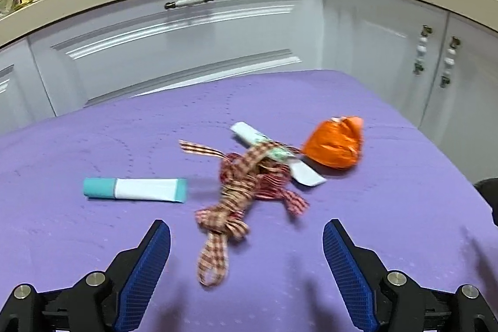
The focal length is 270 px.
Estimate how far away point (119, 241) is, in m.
0.175
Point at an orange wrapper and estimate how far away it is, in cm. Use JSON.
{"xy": [333, 144], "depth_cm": 19.7}
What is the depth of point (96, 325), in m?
0.053
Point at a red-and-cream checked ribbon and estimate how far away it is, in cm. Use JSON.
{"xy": [247, 176], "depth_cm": 18.6}
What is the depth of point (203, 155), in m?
0.244
